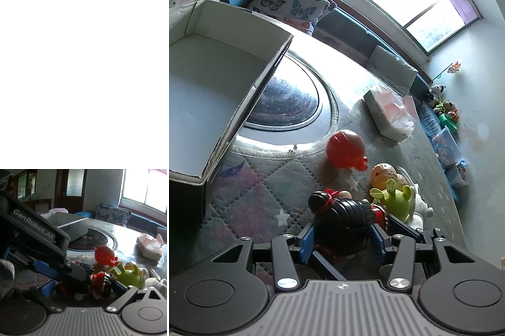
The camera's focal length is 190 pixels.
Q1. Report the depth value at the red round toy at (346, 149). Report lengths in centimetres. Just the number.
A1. 22.7

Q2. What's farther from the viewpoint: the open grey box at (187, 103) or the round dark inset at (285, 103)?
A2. round dark inset

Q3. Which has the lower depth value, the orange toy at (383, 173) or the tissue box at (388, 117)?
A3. orange toy

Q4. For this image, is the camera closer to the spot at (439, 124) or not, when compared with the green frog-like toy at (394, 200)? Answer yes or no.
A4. No

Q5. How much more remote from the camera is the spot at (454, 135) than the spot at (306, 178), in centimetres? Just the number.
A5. 169.1

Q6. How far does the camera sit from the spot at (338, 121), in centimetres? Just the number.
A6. 32.3

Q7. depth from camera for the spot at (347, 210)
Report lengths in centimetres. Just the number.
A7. 15.0

